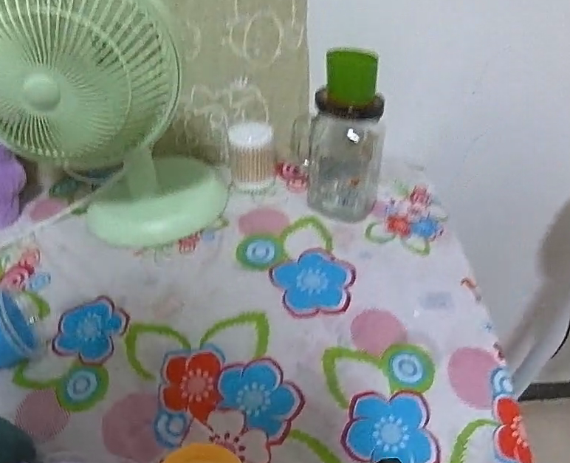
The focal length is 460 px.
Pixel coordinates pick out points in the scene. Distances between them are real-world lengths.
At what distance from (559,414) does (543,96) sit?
968 millimetres

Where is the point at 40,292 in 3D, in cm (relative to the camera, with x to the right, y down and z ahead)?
(-26.0, 5.8, 43.5)

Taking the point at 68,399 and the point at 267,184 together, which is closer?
the point at 68,399

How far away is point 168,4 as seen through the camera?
490 millimetres

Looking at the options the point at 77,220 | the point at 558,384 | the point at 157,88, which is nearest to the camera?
the point at 157,88

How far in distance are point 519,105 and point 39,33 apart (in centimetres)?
60.0

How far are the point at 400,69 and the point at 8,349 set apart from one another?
1.810 ft

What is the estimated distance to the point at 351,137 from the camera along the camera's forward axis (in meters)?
0.462

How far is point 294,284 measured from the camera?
446 mm

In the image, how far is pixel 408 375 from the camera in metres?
0.366

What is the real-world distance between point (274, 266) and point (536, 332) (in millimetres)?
748

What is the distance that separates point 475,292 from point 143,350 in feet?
1.105

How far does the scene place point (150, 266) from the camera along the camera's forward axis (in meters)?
0.465

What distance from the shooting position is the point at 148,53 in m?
0.330

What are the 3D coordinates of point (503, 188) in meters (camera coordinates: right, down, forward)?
(0.354, -0.086, 0.677)

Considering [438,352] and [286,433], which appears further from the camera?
[438,352]

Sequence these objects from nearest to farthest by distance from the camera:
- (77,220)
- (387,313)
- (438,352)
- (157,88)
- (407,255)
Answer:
(157,88) < (438,352) < (387,313) < (407,255) < (77,220)

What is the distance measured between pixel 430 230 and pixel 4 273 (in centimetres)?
50.4

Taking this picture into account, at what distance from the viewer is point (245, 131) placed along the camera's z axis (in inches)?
21.45

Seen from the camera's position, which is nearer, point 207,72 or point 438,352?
point 438,352

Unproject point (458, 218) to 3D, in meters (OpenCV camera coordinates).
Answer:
(0.285, -0.032, 0.714)

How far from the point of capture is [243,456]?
30.5cm

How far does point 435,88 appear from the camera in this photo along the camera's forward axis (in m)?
0.578
